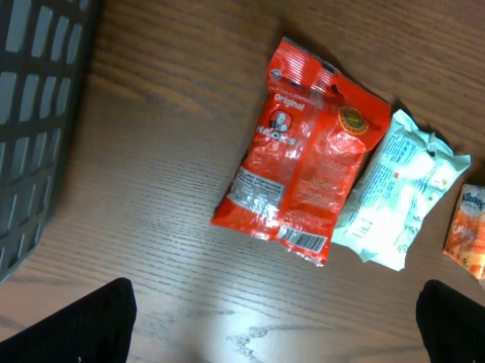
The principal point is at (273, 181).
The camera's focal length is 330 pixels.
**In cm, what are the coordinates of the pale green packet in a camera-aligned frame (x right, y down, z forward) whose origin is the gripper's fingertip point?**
(12.3, -4.3, 18.8)

